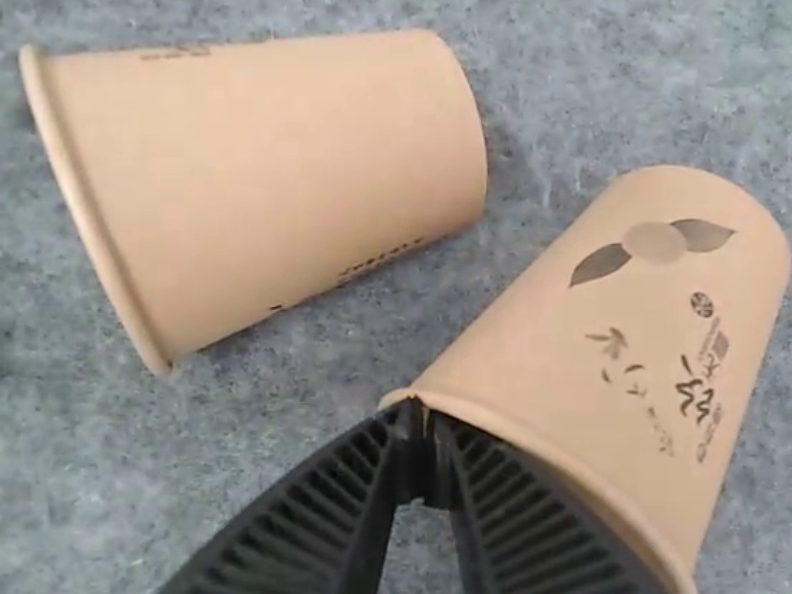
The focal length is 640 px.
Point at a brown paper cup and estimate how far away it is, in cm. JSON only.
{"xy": [237, 178], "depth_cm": 12.9}
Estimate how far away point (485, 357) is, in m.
0.128
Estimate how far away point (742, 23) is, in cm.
23.7
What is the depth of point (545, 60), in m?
0.222
